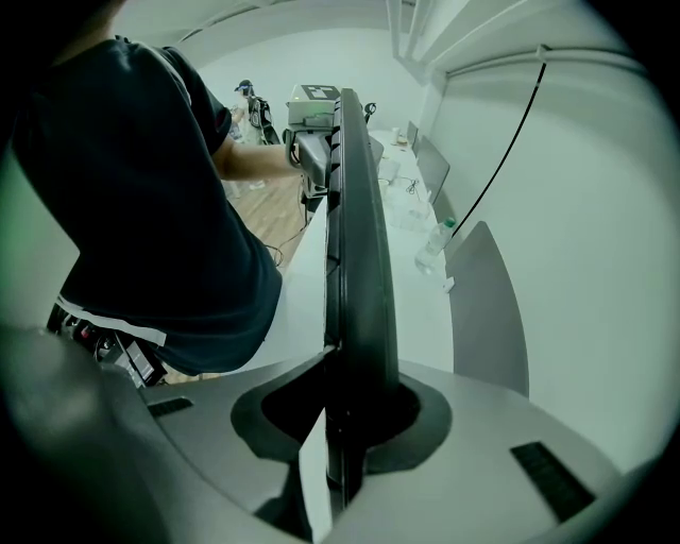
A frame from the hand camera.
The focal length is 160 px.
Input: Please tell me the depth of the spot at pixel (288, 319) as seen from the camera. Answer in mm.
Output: 434
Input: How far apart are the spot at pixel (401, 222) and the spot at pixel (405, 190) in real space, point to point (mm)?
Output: 356
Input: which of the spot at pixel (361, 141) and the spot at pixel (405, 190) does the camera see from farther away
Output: spot at pixel (405, 190)
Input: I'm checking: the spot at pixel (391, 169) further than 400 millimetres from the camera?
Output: yes
